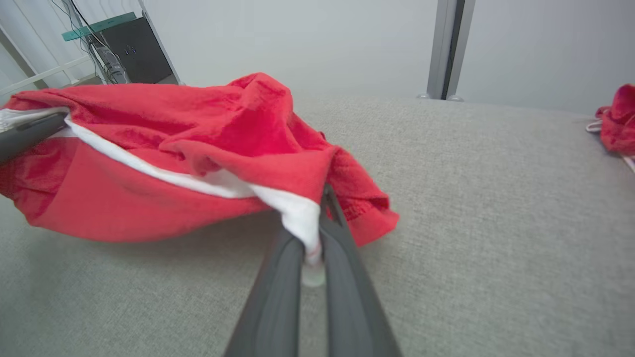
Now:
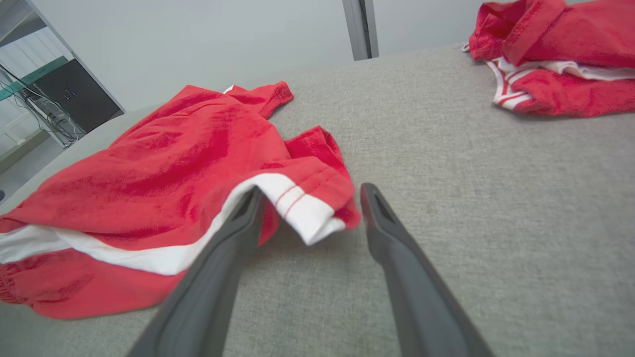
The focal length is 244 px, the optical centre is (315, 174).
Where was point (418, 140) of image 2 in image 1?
[553, 244]
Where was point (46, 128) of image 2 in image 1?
[101, 75]
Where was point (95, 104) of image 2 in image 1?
[151, 64]
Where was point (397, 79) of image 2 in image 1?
[511, 145]
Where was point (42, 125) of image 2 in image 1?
[98, 71]
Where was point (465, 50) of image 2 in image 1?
[591, 131]
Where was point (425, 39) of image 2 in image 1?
[511, 88]
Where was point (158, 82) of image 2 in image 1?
[220, 62]
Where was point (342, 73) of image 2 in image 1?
[438, 115]
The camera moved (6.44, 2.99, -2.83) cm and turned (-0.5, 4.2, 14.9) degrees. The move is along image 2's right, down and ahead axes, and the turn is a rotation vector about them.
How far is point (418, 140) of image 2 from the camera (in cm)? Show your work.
Same point in image 1: (553, 244)
Lens distortion: too large to triangulate
Estimated depth ≈ 18.3 cm
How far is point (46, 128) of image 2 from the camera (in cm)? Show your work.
Same point in image 1: (101, 75)
Lens distortion: too large to triangulate
Estimated depth ≈ 155.3 cm
